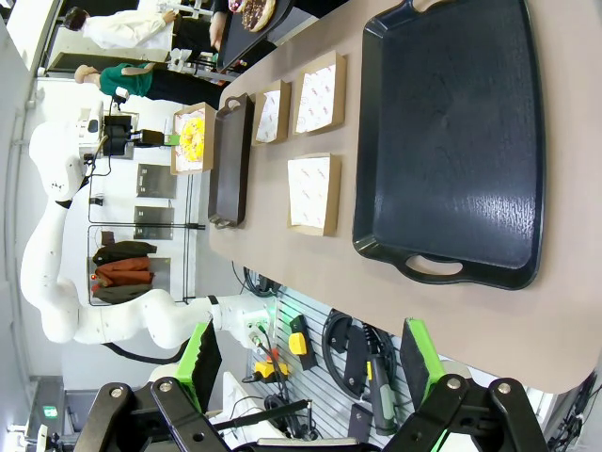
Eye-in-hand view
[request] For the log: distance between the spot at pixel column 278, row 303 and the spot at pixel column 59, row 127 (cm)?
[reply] 78.7
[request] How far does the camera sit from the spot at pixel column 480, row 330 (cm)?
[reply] 35.8
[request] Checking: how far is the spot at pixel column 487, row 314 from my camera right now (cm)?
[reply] 35.1
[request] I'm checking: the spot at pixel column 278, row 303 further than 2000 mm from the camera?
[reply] No.
